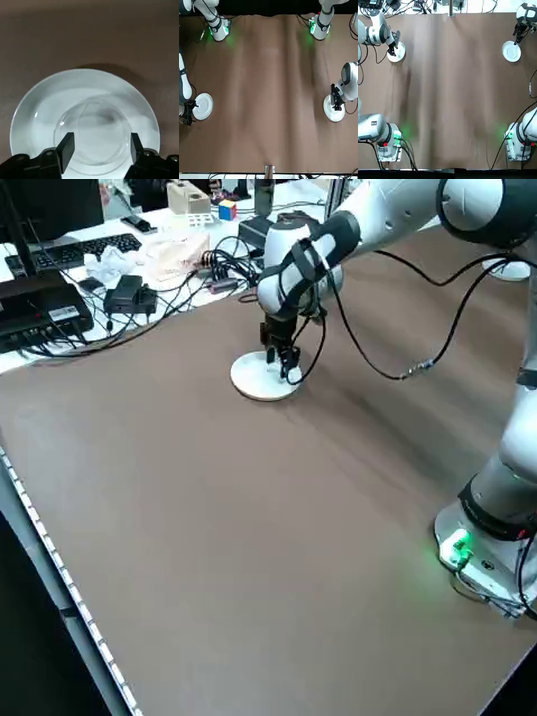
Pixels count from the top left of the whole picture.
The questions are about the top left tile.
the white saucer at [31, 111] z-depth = 7.2 inches
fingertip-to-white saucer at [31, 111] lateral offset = left 3.7 inches
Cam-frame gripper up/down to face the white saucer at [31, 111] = up
